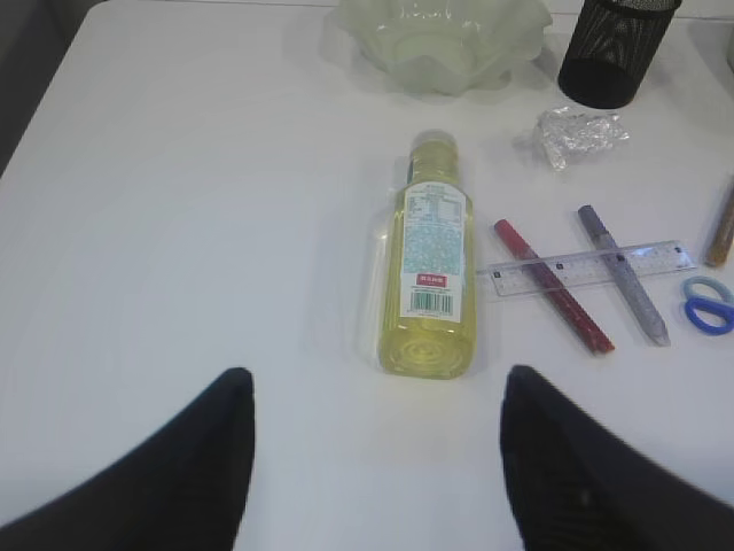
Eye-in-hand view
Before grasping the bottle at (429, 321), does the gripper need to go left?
No.
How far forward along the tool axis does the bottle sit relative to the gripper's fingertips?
204 millimeters.
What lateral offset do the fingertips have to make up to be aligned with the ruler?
160 millimeters right.
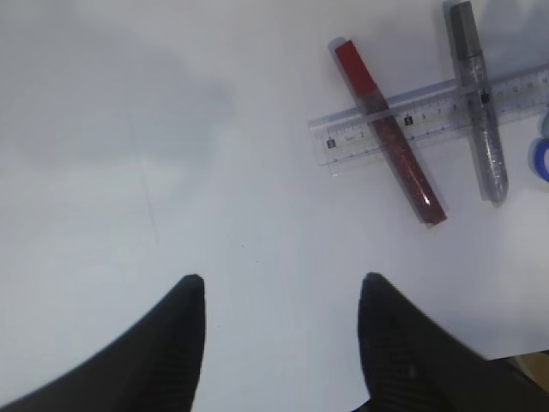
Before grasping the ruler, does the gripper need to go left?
No.
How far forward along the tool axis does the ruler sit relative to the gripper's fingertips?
168 millimeters.
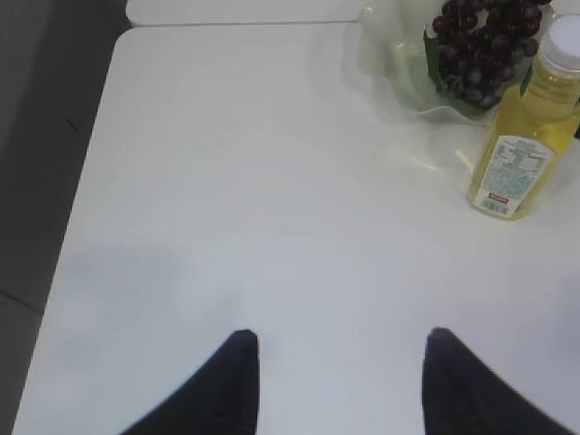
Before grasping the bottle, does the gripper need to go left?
No.
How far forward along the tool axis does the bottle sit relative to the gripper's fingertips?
273 millimeters.
